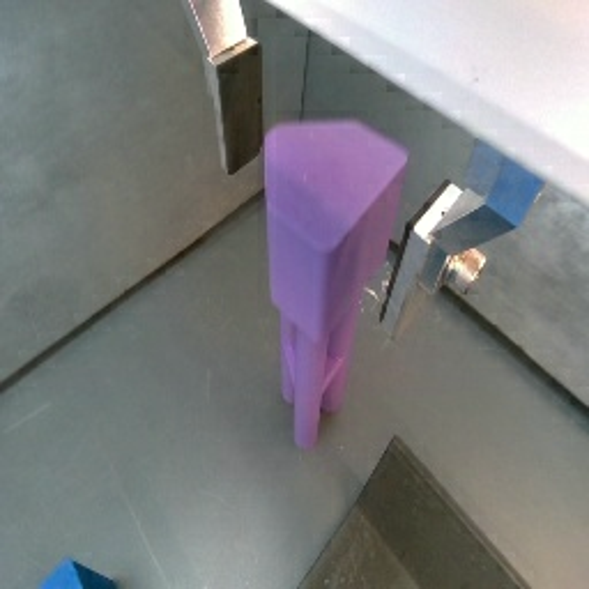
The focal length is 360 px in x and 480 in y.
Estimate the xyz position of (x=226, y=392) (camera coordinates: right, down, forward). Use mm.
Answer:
(-43, 50, 254)

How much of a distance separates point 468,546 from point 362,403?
9.0cm

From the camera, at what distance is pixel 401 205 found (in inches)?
12.32

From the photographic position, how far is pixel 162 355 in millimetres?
268

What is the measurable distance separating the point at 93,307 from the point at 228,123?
0.197 meters

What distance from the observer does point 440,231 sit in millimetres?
110

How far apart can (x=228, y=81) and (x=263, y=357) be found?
0.166 metres

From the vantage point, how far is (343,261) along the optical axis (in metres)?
0.126

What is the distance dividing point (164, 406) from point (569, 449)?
271mm

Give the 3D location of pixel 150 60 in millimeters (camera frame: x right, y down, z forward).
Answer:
(-111, -143, 289)

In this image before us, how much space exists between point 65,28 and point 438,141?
293mm

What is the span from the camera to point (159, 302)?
0.292 metres

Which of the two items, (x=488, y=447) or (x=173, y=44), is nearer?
(x=488, y=447)

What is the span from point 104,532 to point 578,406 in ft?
1.036

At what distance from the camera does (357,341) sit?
274 millimetres

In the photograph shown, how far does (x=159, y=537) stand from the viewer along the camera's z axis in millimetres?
210

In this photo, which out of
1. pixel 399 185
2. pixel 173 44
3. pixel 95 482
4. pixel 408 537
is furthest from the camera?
pixel 173 44

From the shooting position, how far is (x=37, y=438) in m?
0.238

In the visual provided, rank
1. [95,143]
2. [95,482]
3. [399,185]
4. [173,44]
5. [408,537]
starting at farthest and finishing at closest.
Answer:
1. [173,44]
2. [95,143]
3. [95,482]
4. [408,537]
5. [399,185]

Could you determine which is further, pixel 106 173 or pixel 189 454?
pixel 106 173

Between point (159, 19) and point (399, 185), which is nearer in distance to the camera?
point (399, 185)

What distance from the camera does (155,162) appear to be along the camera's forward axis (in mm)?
295

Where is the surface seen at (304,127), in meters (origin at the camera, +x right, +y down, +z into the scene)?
(0.007, -0.050, 0.140)
